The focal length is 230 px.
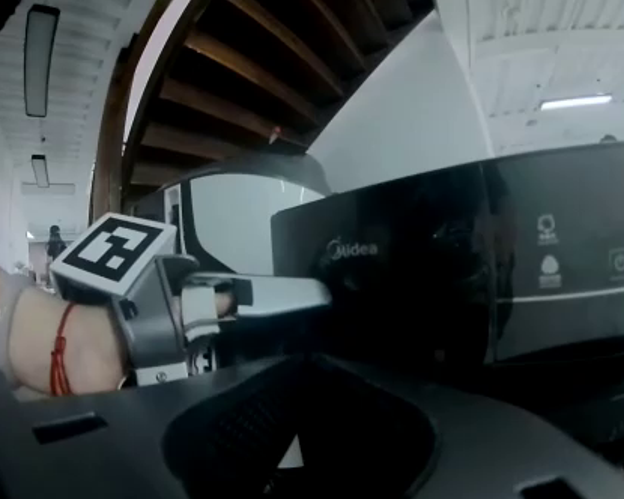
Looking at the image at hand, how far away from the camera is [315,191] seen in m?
0.592

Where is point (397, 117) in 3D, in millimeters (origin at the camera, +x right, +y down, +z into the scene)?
(628, -959, 1442)

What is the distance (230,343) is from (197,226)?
0.446 metres

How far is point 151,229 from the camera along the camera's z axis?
0.437 ft

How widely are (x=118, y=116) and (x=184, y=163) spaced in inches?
21.07

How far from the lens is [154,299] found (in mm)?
104

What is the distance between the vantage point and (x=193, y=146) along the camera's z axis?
123.8cm

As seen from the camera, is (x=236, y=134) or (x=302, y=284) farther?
(x=236, y=134)

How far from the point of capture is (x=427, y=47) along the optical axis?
124.5 cm

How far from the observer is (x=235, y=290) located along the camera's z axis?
0.453 ft

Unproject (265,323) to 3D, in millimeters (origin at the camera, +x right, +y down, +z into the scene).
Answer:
(-31, 49, 144)

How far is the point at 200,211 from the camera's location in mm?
507

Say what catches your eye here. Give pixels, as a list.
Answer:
- detergent drawer (405, 271)
- control panel (623, 254)

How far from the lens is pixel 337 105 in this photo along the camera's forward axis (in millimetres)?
1602

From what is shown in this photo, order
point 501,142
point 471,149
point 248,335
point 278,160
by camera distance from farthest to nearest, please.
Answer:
point 501,142 > point 471,149 > point 278,160 > point 248,335

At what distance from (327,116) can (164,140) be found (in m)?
1.209

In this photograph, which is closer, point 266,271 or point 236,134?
point 266,271

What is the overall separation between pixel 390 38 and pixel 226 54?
4.060 feet
